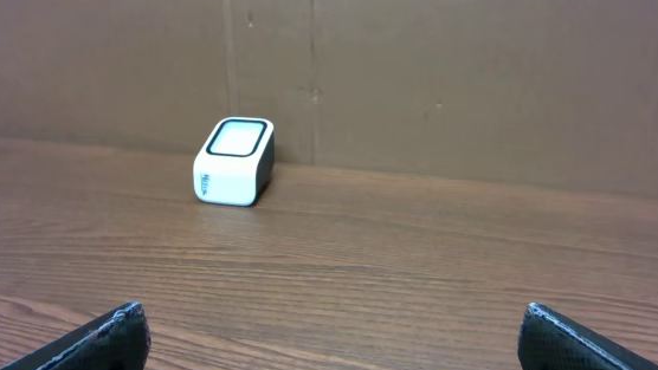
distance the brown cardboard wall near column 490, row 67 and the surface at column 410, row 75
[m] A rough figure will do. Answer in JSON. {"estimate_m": 0.11}
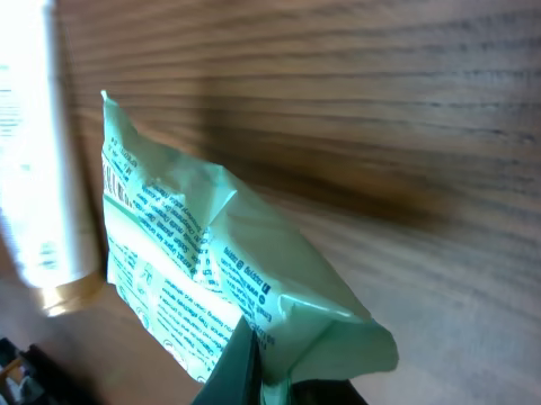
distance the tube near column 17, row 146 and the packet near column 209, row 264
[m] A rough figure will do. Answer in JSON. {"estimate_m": 0.20}
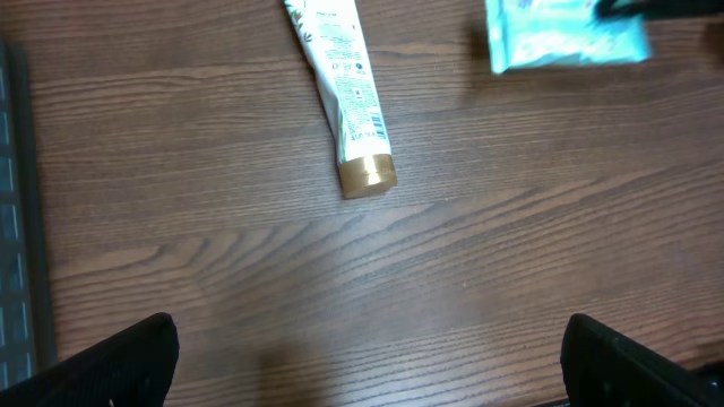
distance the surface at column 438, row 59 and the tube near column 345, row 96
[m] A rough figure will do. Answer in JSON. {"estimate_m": 0.12}
